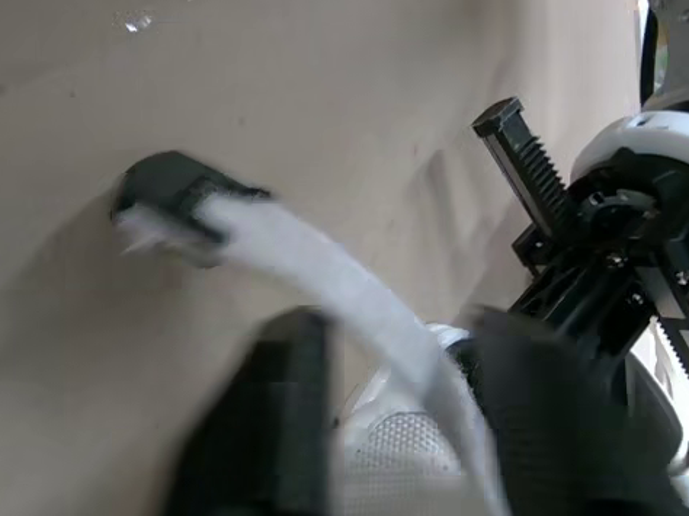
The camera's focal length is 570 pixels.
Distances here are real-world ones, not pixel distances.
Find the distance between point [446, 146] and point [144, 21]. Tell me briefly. The estimated distance from point [144, 21] to point [446, 146] is 11.6 centimeters.
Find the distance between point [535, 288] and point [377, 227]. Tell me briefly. The estimated distance from point [377, 227] to point [535, 288] is 4.7 centimeters.
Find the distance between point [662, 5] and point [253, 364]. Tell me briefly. The estimated distance from point [253, 364] to point [662, 5] is 19.9 centimeters.
